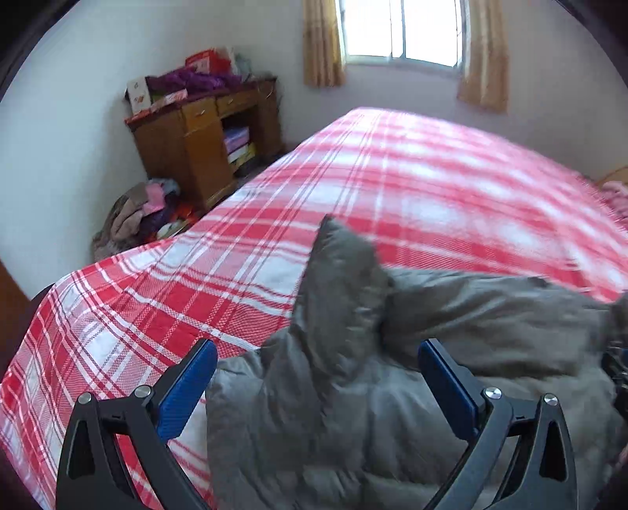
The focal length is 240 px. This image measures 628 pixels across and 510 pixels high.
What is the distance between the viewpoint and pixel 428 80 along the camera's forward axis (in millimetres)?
1240

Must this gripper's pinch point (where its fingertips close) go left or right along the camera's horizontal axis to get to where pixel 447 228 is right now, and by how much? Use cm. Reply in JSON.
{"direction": "right", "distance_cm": 17.6}

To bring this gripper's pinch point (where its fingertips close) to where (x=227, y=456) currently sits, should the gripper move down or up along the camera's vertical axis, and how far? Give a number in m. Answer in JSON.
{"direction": "down", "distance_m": 0.080}

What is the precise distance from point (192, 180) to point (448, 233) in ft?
4.497

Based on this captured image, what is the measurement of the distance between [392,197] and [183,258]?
1.008 feet

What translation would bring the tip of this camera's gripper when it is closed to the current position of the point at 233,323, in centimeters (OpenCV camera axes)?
(-7.5, 1.2, 8.0)

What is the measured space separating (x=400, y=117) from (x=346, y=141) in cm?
51.9

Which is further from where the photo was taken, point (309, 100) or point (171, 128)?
point (309, 100)

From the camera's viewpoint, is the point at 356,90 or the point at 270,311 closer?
the point at 270,311

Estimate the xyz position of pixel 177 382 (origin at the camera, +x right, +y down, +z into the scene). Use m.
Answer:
(-0.051, 0.041, 0.072)

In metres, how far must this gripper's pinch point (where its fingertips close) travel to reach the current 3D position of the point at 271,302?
0.105

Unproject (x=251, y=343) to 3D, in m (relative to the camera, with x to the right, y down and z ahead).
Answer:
(-0.055, 0.062, 0.196)

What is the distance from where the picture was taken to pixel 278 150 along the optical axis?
1.937 m

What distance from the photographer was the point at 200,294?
235 mm

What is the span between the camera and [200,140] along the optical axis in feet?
3.667

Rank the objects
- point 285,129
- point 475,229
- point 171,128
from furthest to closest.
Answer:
point 285,129
point 171,128
point 475,229

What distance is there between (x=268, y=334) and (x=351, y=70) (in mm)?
1998

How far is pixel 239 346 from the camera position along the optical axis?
19.4 centimetres

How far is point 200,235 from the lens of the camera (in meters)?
0.312

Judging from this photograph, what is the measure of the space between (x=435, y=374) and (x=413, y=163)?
47.6 cm

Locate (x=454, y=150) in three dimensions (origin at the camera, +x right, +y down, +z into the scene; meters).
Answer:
(0.385, -0.338, 0.538)

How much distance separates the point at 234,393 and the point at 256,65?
2338mm

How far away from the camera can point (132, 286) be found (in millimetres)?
249

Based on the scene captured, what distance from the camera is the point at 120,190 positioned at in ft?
3.695

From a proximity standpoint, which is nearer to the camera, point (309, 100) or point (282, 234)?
point (282, 234)

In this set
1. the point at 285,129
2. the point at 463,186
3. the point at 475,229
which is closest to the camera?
the point at 475,229

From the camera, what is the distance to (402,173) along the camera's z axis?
404mm
